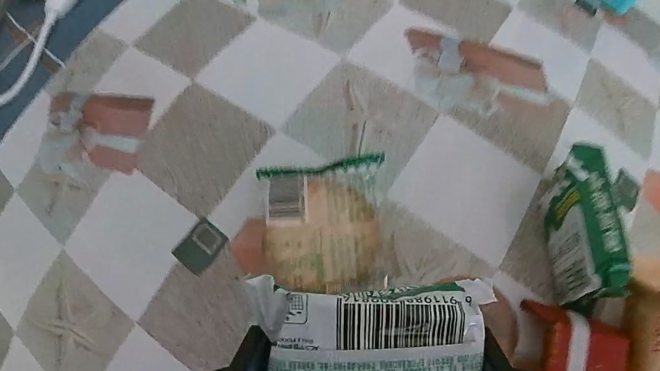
**Question:** Listing the green packet at pixel [589, 250] and the barcode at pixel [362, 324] by position from left to right, someone accidentally reversed the order. Which ended up last, the green packet at pixel [589, 250] or the barcode?
**Answer:** the barcode

**Question:** Someone ordered these by distance from the lens, farthest first: the barcode, then the green packet at pixel [589, 250]. Is that correct or wrong?
**Answer:** wrong

**Question:** Turn the image upside down: which of the green packet at pixel [589, 250] or the barcode would now appear lower?
**Answer:** the green packet

**Question:** Cutting a taut straight cable from the camera to each object, which object, the green packet at pixel [589, 250] or the barcode, gets the longer cable?
**Answer:** the green packet

**Question:** Supposing the image were spun a quarter turn four times, would the barcode lie to the right or left of the green packet at pixel [589, 250]?
**Answer:** left

